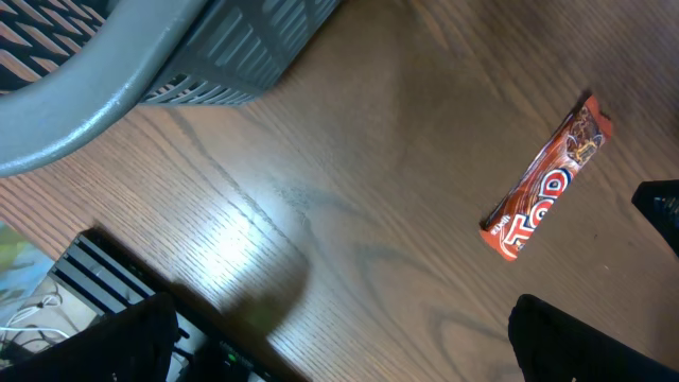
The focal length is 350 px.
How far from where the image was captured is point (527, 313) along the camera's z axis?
0.09m

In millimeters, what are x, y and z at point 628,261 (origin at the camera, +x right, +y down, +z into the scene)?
(317, 77, 377)

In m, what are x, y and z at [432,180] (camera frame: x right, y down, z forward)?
(0.096, -0.012, 0.370)

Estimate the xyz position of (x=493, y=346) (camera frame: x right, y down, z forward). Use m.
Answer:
(0.173, 0.177, 0.390)

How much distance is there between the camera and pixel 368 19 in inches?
13.82

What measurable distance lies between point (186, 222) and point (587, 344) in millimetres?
381

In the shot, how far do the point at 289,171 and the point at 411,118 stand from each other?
0.462 feet

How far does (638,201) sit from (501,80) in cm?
18.9

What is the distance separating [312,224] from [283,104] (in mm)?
131

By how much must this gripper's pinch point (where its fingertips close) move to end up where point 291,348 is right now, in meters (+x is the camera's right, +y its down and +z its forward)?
(-0.058, 0.146, 0.299)

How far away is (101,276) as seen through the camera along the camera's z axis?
0.37 meters

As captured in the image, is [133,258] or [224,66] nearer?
[224,66]

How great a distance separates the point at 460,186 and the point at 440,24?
16.8 centimetres

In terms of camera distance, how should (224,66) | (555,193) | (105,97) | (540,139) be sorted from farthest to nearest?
(540,139), (555,193), (224,66), (105,97)

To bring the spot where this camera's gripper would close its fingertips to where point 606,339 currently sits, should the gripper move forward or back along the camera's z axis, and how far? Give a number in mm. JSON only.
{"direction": "back", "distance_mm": 27}

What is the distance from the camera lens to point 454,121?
0.36 meters

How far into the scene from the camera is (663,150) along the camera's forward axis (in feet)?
1.19

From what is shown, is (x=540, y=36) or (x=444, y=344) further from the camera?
(x=444, y=344)

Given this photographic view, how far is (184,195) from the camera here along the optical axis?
1.229 ft

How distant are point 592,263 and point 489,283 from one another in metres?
0.12

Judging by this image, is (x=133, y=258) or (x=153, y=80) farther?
(x=133, y=258)

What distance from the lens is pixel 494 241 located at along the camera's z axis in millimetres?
364

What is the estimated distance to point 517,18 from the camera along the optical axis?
0.35m

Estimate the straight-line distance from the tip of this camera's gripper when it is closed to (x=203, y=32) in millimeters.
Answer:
112

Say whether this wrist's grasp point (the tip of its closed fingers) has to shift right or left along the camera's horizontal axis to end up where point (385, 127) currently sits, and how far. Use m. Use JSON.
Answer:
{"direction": "right", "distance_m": 0.046}

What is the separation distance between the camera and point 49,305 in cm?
38.3

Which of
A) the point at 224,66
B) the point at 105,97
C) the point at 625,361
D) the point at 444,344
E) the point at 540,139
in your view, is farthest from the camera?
the point at 444,344
